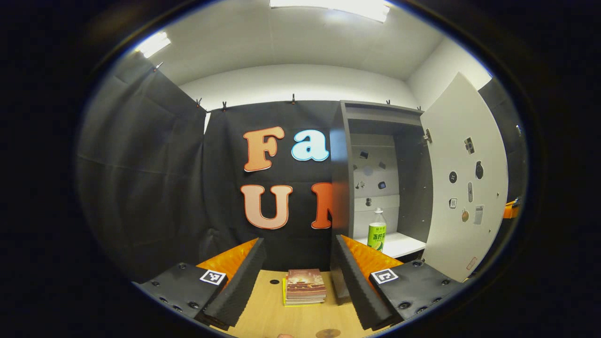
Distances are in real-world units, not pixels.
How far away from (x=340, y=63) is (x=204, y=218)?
2.36m

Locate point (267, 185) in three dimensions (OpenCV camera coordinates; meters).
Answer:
(-0.194, 0.103, 0.884)

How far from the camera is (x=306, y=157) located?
2.961 ft

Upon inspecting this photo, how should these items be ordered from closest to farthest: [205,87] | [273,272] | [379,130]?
[379,130], [273,272], [205,87]

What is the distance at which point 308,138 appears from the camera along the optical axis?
0.93 metres

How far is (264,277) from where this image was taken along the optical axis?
67.8 cm

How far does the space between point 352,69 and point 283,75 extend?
90.8 cm

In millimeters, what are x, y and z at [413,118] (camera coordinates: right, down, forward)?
(488, -255, 469)

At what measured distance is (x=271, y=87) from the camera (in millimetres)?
1362

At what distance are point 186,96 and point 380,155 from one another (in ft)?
4.10

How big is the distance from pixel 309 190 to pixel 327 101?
750 millimetres

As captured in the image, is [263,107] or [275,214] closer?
[275,214]

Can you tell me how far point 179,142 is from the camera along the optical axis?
0.65 metres

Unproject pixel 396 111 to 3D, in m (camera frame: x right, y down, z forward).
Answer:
(0.392, -0.274, 0.472)

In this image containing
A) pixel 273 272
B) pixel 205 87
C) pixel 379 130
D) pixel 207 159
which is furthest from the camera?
pixel 205 87

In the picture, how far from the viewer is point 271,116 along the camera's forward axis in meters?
0.98

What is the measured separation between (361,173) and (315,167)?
279 millimetres

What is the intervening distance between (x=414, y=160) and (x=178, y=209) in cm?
120.4

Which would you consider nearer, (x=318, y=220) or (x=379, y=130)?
(x=379, y=130)

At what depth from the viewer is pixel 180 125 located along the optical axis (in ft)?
2.12

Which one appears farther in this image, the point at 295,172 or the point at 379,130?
the point at 295,172

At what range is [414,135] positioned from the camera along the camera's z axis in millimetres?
518

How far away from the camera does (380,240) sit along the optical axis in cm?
40.4
